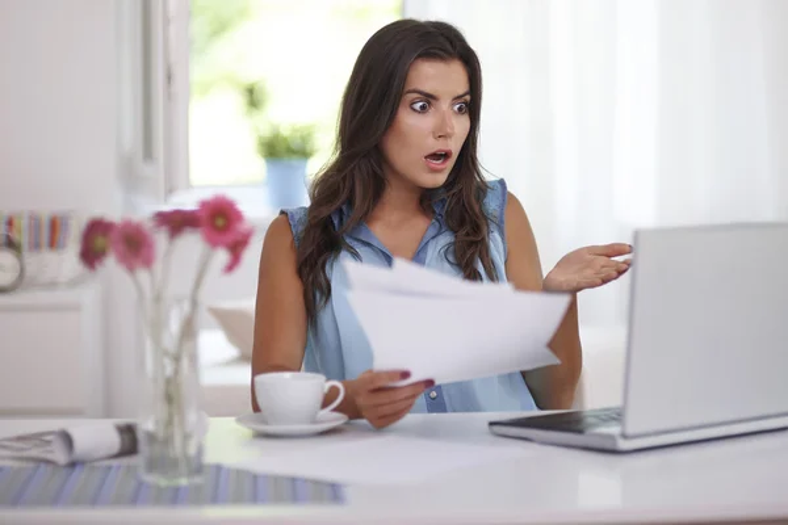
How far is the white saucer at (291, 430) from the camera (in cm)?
255.2
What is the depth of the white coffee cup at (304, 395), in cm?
256.0
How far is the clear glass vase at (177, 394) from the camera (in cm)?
224.3
